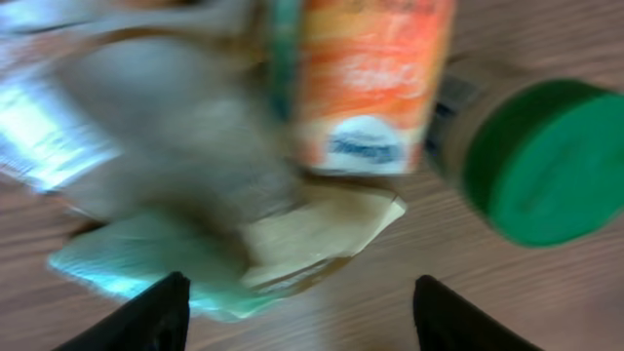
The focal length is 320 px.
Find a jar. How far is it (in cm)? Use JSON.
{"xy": [525, 140], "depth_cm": 11.0}
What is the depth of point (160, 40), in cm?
14.4
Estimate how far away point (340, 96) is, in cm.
11.9
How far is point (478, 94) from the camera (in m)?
0.136
